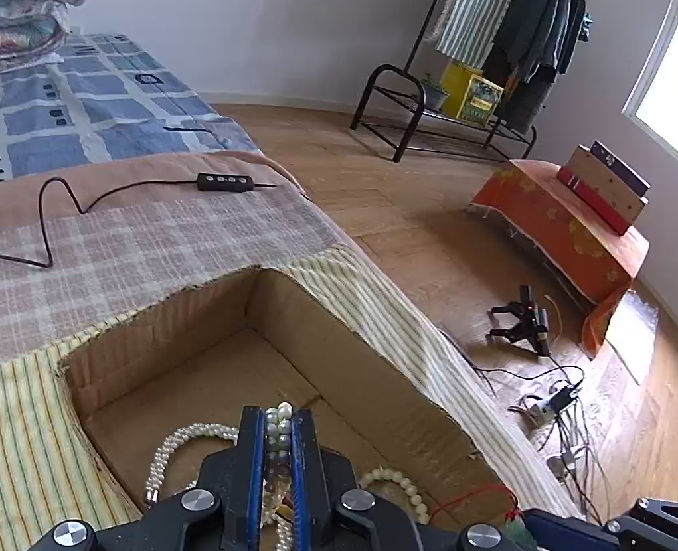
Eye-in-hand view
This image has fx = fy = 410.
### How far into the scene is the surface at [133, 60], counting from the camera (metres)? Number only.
0.869

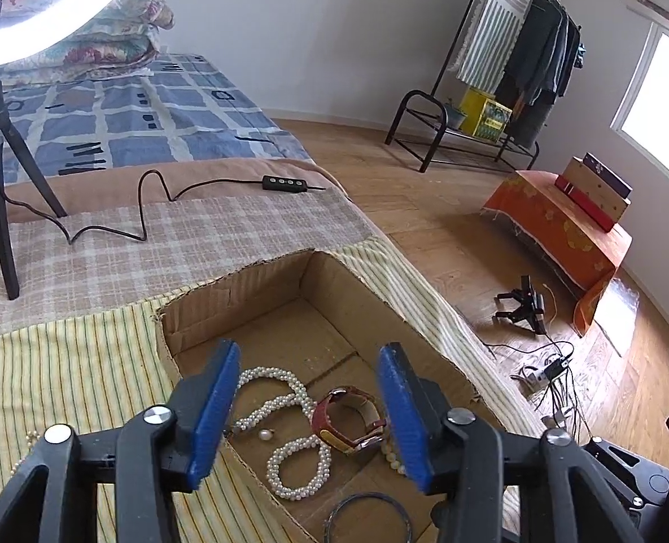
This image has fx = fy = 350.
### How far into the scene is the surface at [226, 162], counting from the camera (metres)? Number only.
0.509

